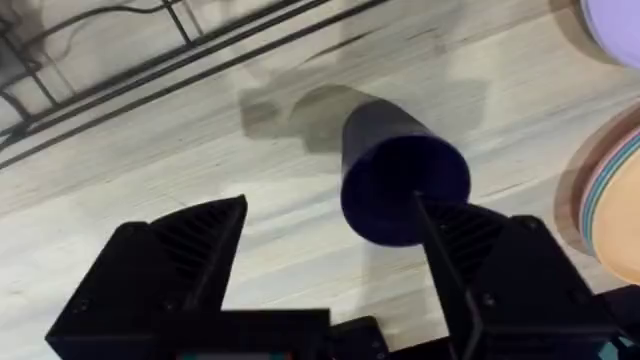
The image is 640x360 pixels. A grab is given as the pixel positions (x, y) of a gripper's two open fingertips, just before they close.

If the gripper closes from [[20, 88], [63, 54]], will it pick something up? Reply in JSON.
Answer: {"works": true}

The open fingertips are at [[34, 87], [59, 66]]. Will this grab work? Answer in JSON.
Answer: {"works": true}

